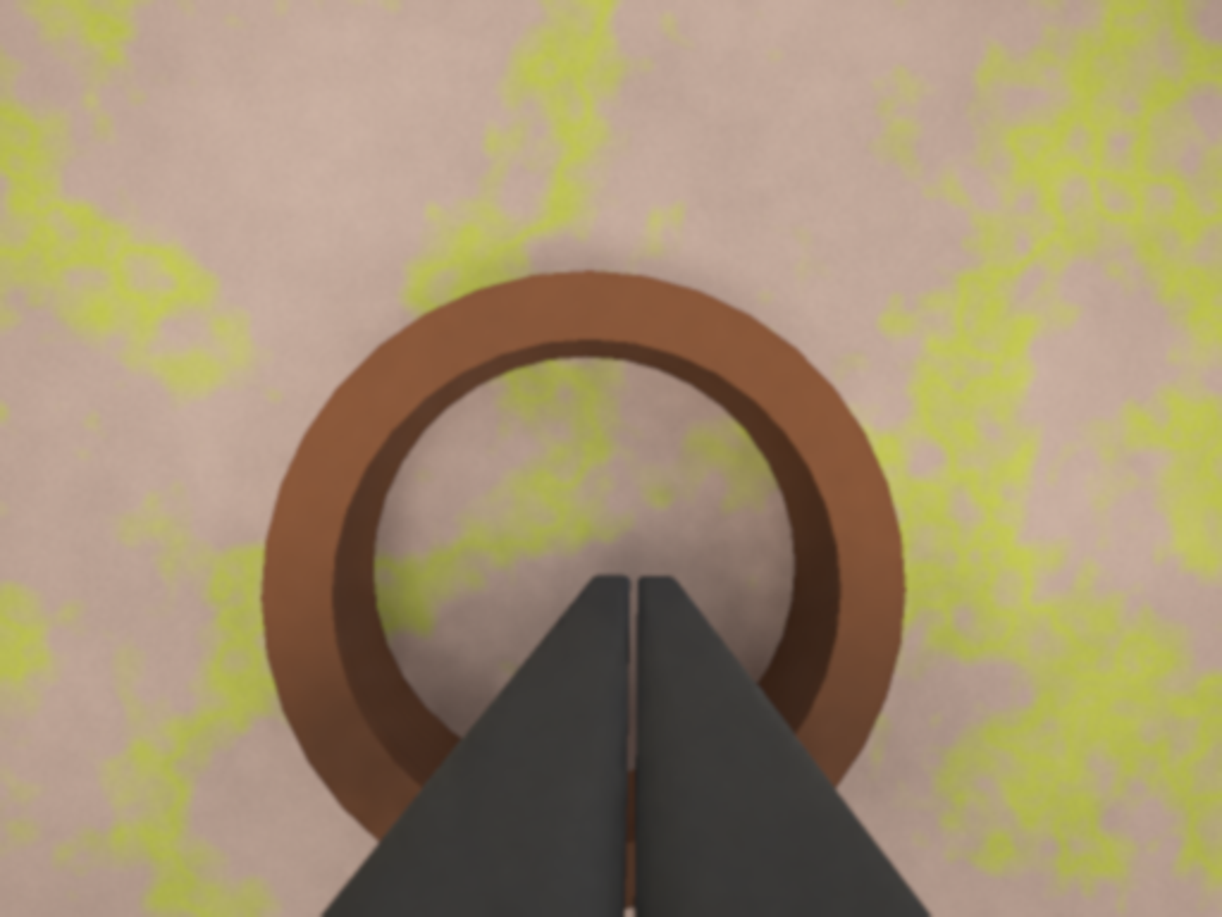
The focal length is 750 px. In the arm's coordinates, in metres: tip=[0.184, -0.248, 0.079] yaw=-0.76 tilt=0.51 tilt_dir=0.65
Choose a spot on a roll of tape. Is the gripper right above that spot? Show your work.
Roll of tape: at (366, 454)
Going straight down, the gripper lands at: (621, 560)
Error right in the image ≈ -0.039 m
Error up in the image ≈ 0.018 m
Image right, in the arm's axes = (cos(yaw), sin(yaw)) = (cos(-0.76), sin(-0.76)) = (0.725, -0.689)
Image up, in the arm's axes = (-sin(yaw), cos(yaw)) = (0.689, 0.725)
Move = error right × image right + error up × image up = -0.039 × (0.725, -0.689) + 0.018 × (0.689, 0.725) = (-0.016, 0.040) m
New position = tip + move = (0.184, -0.248) + (-0.016, 0.040) = (0.168, -0.208) m
Length of the move = √((-0.016)² + 0.040²) = 0.043 m
Lined up (within 0.02 m)? 0.043 ≥ 0.02, so no
